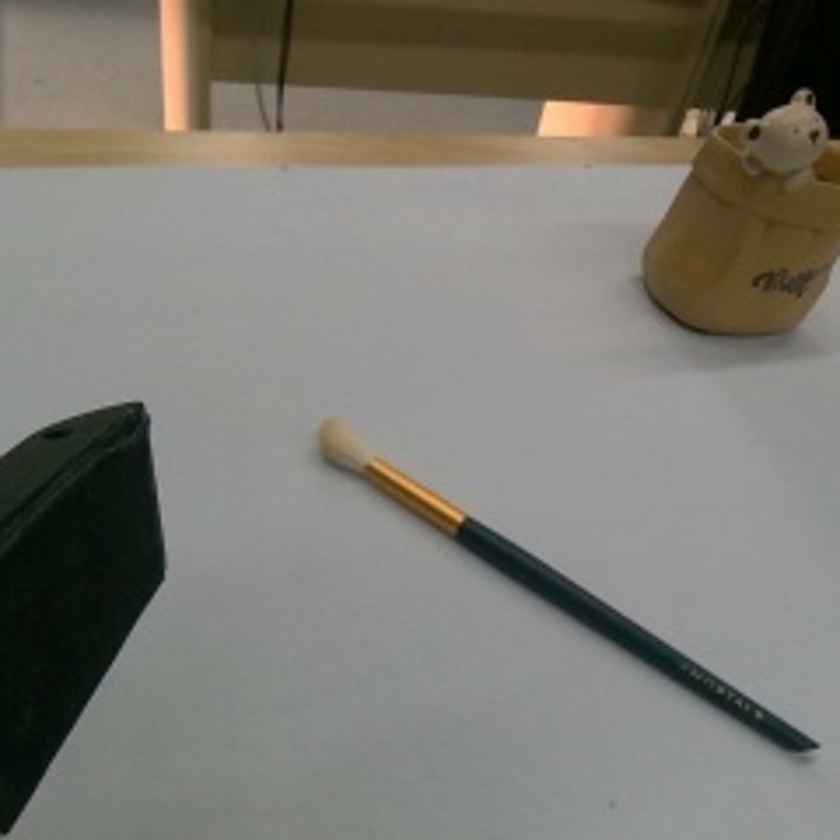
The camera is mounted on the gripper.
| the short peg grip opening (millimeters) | Not in view |
| true width of the tan pouch-like cup (millimeters) | 74 |
| range to the fluffy-tipped brush near [561, 586] (millimeters) | 216 |
